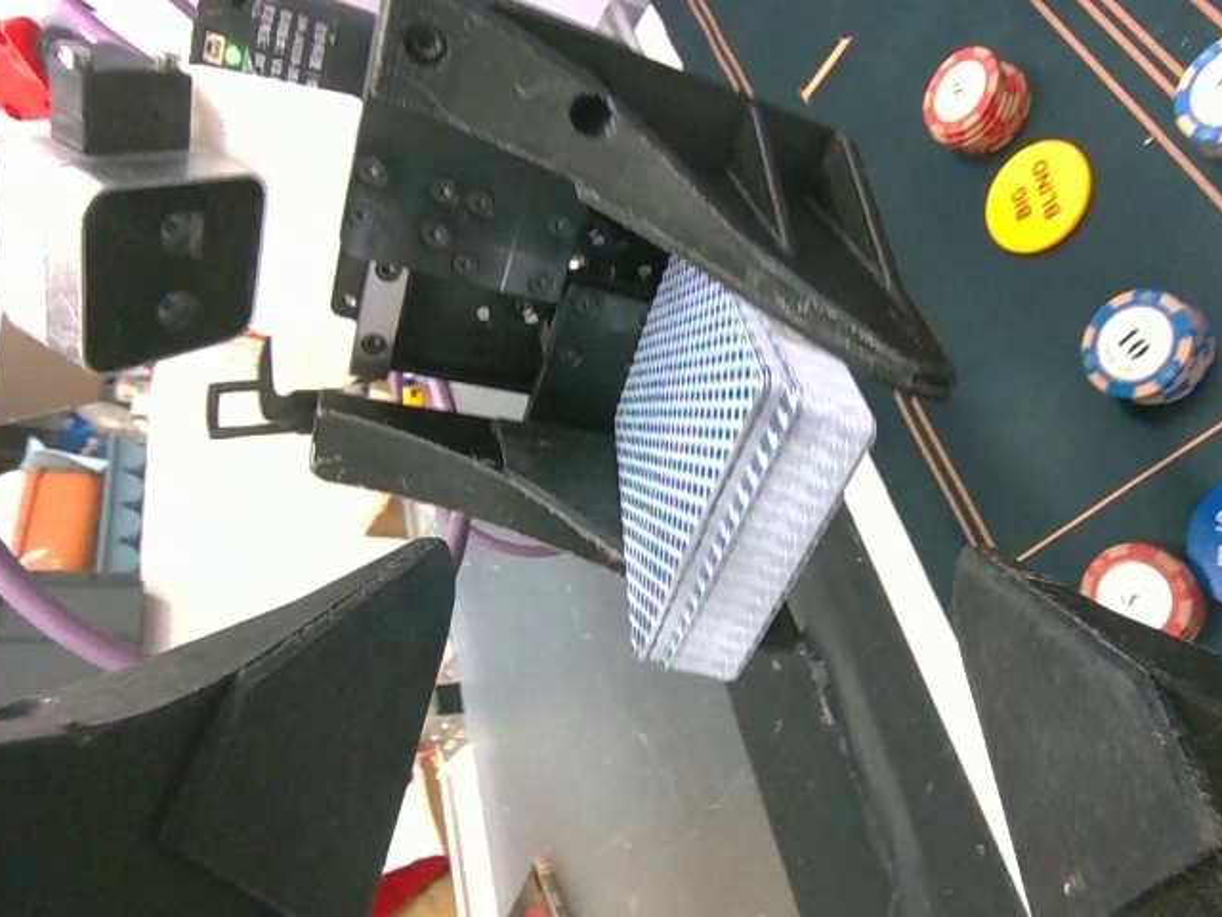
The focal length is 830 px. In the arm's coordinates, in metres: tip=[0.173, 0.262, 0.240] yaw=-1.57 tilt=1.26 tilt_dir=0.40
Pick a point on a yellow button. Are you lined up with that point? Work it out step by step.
Yellow button: at (1035, 209)
Where the gripper would land, going straight down: (700, 558)
Error right in the picture: about -0.052 m (measured in the arm's xy plane; from this camera angle, the point appears right of the landing spot)
Error up in the picture: about 0.165 m
Picture right, in the arm's axes = (cos(yaw), sin(yaw)) = (cos(-1.57), sin(-1.57)) = (0.001, -1.000)
Picture up, in the arm's axes = (-sin(yaw), cos(yaw)) = (1.000, 0.001)
Move = error right * picture right + error up * picture up = -0.052 * (0.001, -1.000) + 0.165 * (1.000, 0.001) = (0.165, 0.052) m
Target = tip + move = (0.173, 0.262) + (0.165, 0.052) = (0.338, 0.314) m
Length of the move = sqrt(0.165^2 + 0.052^2) = 0.173 m
Lined up (within 0.02 m)? 0.173 >= 0.02, so no
